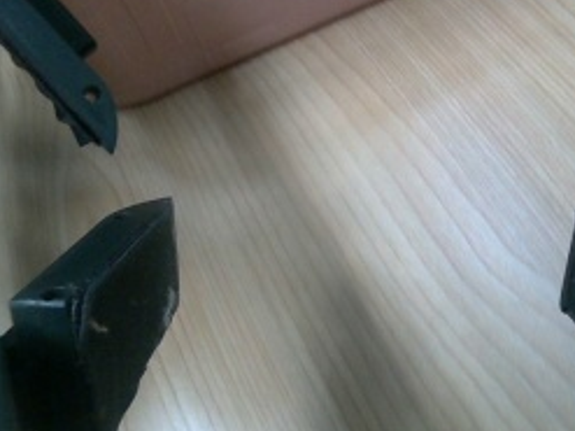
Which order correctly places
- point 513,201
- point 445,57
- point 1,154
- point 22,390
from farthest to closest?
point 1,154
point 445,57
point 513,201
point 22,390

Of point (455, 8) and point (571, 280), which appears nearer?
point (571, 280)

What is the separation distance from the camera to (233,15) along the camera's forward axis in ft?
0.666

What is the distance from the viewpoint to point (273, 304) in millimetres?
170

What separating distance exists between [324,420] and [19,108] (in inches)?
7.72

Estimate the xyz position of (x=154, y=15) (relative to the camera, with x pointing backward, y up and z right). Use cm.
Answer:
(-18.9, 7.4, -4.9)

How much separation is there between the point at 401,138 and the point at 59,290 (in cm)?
14.9

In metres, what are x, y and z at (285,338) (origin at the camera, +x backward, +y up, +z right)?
(-0.164, -0.040, 0.000)

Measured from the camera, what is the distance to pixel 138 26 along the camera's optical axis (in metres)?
0.191

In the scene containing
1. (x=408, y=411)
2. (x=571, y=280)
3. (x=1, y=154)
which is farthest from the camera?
(x=1, y=154)

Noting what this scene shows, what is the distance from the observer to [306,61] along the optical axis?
0.723ft

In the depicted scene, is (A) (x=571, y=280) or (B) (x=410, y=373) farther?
(B) (x=410, y=373)

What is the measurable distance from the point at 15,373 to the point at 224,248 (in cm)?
11.8

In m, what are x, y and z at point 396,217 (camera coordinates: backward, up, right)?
(-0.175, -0.001, 0.039)

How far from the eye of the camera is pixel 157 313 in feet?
0.286

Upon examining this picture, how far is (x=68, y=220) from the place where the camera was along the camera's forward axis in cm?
20.5

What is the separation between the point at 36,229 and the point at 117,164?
0.040 metres

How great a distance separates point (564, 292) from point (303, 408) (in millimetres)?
88

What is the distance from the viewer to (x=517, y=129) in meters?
0.182

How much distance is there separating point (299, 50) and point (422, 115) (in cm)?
6.7

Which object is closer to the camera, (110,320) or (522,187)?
(110,320)

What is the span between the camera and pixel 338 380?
0.504ft

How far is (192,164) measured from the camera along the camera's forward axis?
0.206 metres
